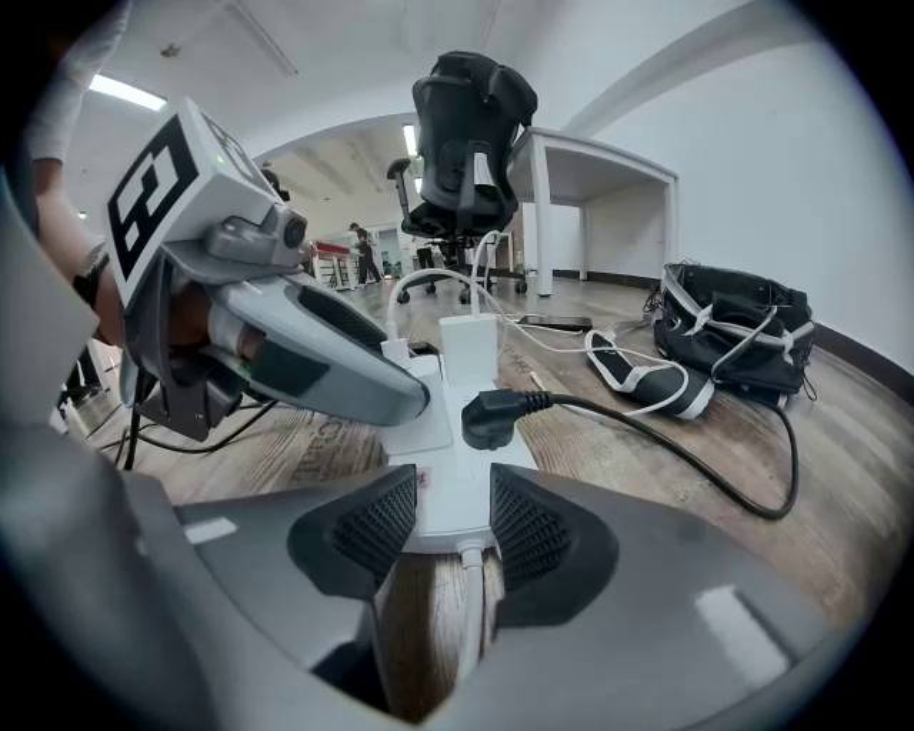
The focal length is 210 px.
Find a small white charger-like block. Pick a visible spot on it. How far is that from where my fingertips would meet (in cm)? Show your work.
Where the fingertips would meet: pixel (441, 462), depth ≈ 10.7 cm
Small white charger-like block: pixel (467, 336), depth ≈ 19.0 cm
Ahead = object depth − fingertip depth = 19.0 − 10.7 = 8.3 cm
Right of the fingertips ≈ 1.9 cm
Down from the fingertips ≈ -7.5 cm
Straight-line distance = √(ahead² + right² + down²) = √(8.3² + 1.9² + (-7.5)²) = 11.3 cm
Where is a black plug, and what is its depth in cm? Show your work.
Location: (490, 417)
Edges: (506, 390), (506, 444)
Size in pixels = 444 − 390 = 54 px
Physical size ≈ 3.5 cm
Distance from the camera = focal length × physical size / size in pixels = 210 × 3.5 / 54 = 13.6 cm
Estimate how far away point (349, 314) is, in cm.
13.0
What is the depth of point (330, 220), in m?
4.80
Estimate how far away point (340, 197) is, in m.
4.60
